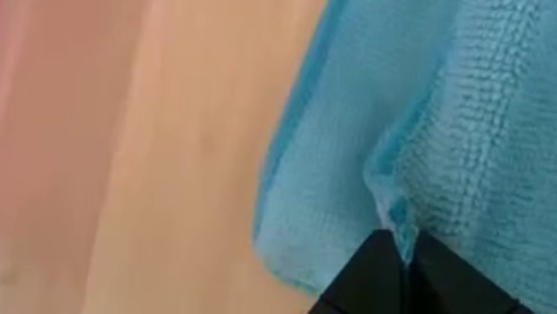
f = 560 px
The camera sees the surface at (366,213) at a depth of 0.128 m.
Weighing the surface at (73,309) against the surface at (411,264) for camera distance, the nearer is the surface at (411,264).
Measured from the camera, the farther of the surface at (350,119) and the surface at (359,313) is the surface at (350,119).
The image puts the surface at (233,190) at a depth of 0.151 m.
